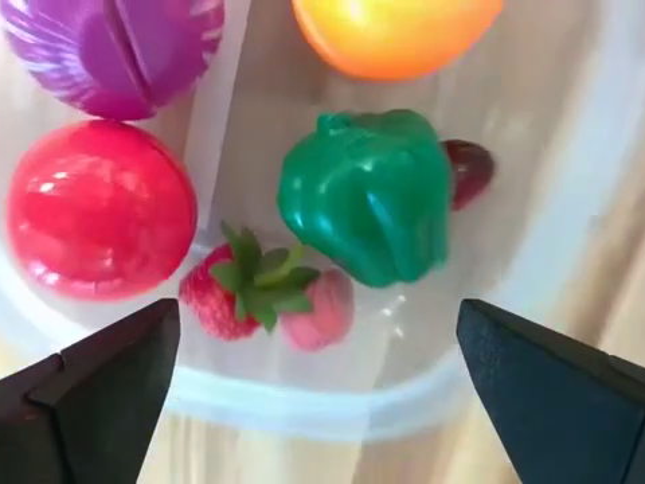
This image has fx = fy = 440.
The vertical component of the green pepper's offset from the gripper axis, in the wrist image, is 3.1cm up.
Looking down the gripper's axis, the fingertips are behind the green pepper by 0.7cm.
Laterally, the green pepper lies away from the gripper tips by 0.9cm right.
